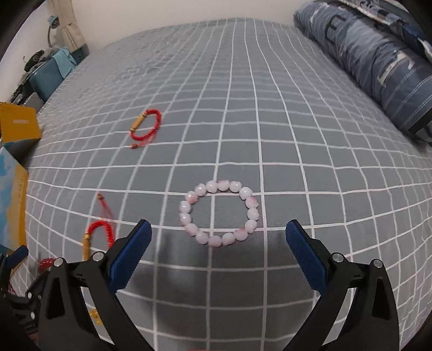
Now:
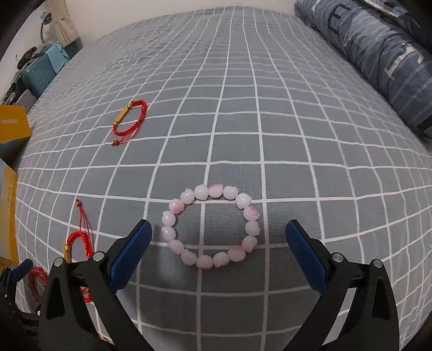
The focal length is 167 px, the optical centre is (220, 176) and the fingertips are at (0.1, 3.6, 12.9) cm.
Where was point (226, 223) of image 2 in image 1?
[232, 211]
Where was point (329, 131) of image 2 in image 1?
[319, 137]
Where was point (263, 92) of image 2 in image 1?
[262, 104]
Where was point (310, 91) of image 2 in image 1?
[305, 102]
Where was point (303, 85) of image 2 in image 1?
[298, 96]
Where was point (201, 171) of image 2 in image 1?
[210, 170]
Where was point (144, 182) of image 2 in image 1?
[163, 179]
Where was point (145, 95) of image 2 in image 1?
[158, 105]
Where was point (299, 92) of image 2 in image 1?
[294, 103]
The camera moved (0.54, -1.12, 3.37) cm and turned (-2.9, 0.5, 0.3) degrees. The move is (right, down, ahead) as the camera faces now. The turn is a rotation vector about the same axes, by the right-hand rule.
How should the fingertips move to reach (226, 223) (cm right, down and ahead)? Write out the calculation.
Same point in image 1: (232, 211)
Lens distortion: small
Without the rotation = (232, 211) rotated by (2.9, -0.5, -0.3) degrees = (231, 202)
Disparity in y = 202 − 223 = -21 px
Pixels from centre = 202 − 176 = 26 px
Depth = (focal length × move down − pixels from centre × move ahead) / disparity = (167 × (-1.12) − 26 × 3.37) / (-21) = (-187.04 − 87.62) / (-21) = -274.66 / (-21) = 13.1 cm
Right of the camera ≈ 0.5 cm
Down from the camera ≈ 3.9 cm
Offset = (right, down, depth) − fingertips = (0.5, 3.9, 13.1) − (0.1, 3.6, 12.9) = (0.4, 0.3, 0.2) cm
Is that point where the fingertips would close? yes
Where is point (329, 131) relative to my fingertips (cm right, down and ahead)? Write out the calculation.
Same point in image 1: (319, 137)
Lens distortion: too large to triangulate
Estimated depth ≈ 16.9 cm
Right of the camera ≈ 13.6 cm
Down from the camera ≈ -5.5 cm
Offset = (right, down, depth) − fingertips = (13.6, -5.5, 16.9) − (0.1, 3.6, 12.9) = (13.5, -9.1, 4.0) cm
Is that point where the fingertips would close? no
